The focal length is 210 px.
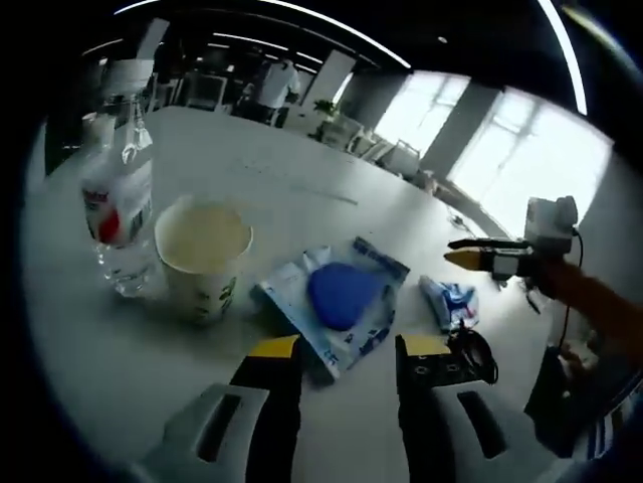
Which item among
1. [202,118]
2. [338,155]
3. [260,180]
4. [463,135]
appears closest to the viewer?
[260,180]

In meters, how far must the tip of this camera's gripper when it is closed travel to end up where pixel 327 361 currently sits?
0.06

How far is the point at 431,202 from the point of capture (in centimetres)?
106.9

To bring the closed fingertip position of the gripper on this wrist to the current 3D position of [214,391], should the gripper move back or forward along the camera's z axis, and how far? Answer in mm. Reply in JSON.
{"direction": "back", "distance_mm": 72}

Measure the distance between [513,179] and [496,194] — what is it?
293mm

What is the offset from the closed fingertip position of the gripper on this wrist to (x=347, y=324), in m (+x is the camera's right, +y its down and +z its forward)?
(0.006, 0.026, 0.079)

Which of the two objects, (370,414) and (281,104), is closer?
(370,414)

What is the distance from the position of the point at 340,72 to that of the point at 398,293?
19.355ft

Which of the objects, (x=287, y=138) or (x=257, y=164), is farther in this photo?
(x=287, y=138)

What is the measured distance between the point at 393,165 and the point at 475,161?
1.16 m

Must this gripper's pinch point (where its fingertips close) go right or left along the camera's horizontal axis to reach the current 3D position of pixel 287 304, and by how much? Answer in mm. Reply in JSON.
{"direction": "left", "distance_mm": 47}

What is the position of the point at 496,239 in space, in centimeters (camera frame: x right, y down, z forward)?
(21.9, -1.1, 24.7)

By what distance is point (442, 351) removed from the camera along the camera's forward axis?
0.09 metres

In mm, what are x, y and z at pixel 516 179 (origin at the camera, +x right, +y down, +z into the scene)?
(1926, -757, 1693)

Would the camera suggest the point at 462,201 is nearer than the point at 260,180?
No

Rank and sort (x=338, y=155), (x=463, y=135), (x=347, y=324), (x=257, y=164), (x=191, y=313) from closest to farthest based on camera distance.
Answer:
(x=191, y=313)
(x=347, y=324)
(x=257, y=164)
(x=338, y=155)
(x=463, y=135)

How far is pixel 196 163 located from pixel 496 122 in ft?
10.12

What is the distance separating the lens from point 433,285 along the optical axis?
1.048 ft

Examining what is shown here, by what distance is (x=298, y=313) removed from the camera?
188 mm

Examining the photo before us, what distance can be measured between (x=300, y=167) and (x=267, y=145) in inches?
6.07

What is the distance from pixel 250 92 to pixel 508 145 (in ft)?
10.54

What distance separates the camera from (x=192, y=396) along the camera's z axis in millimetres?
93

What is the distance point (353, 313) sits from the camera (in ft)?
0.72

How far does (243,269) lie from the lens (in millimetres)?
207

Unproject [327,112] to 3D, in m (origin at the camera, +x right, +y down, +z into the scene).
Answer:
(-0.258, -2.144, 2.883)

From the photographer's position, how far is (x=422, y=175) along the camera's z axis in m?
2.07

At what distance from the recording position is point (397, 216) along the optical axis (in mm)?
579
